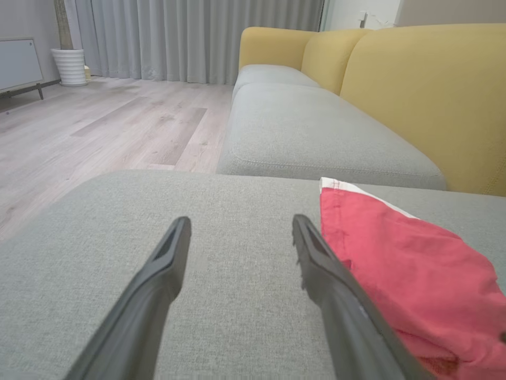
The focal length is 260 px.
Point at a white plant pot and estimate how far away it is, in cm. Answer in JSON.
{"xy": [69, 58], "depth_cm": 268.4}
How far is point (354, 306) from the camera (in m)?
0.065
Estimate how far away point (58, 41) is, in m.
2.760
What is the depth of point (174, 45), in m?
3.284
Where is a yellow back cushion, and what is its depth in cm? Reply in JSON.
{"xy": [468, 86], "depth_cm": 62.1}
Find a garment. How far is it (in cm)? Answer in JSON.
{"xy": [423, 275], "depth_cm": 19.7}
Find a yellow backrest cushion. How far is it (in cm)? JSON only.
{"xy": [330, 46], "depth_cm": 169.0}
